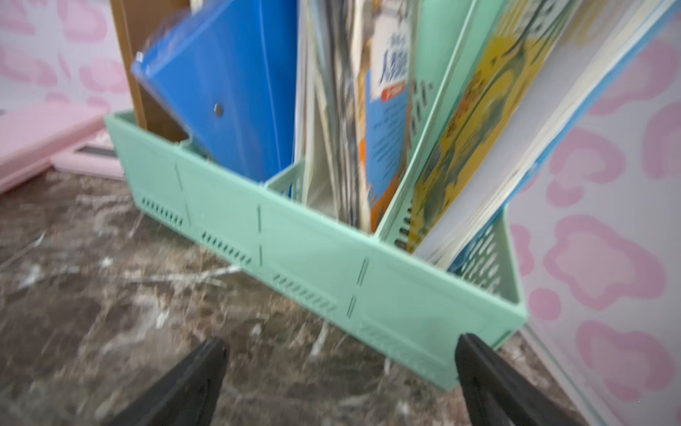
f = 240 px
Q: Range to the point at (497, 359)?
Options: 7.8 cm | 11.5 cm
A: 7.8 cm
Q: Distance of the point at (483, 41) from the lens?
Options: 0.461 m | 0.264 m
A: 0.264 m
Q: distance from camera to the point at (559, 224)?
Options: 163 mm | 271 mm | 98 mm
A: 271 mm
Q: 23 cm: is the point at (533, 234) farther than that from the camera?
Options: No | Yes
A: Yes
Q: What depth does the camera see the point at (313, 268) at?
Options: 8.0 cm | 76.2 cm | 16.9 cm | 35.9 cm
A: 16.9 cm
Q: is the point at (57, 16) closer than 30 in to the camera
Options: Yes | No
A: Yes
